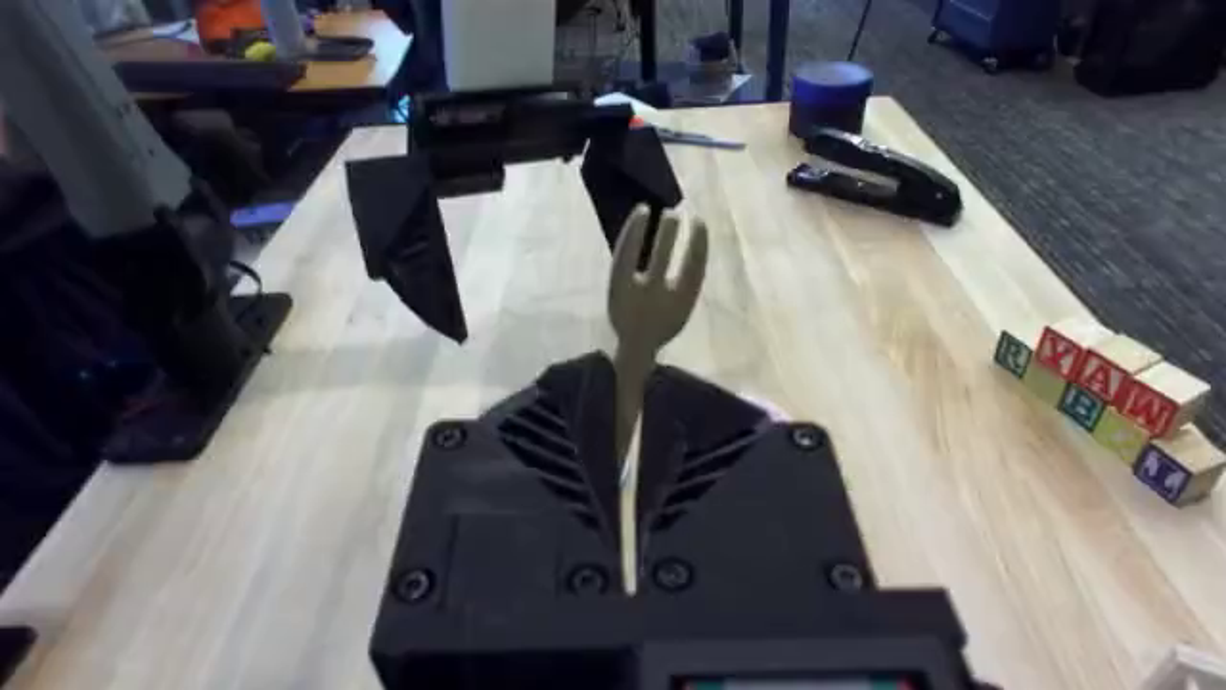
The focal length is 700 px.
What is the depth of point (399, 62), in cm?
148.3
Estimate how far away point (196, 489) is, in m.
0.478
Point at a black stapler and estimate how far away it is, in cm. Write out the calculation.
Location: (870, 175)
Edge pixels: (871, 205), (886, 148)
Size in pixels = sqrt((886 - 871)**2 + (205 - 148)**2) = 59 px
True size ~ 5.9 cm
Distance from the camera = focal length * true size / size in pixels = 700 * 5.9 / 59 = 70.0 cm
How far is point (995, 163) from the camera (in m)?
2.791
